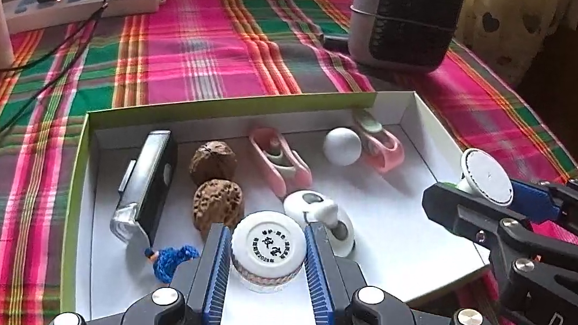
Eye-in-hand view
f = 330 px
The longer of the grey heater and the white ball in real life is the grey heater.
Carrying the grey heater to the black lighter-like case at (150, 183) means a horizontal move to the left in the frame.
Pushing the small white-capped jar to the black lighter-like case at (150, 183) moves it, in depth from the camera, farther
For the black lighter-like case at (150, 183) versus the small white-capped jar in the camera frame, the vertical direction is up.
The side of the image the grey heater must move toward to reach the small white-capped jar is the left.
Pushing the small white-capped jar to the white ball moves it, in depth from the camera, farther
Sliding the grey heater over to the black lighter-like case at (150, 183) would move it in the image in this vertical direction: down.
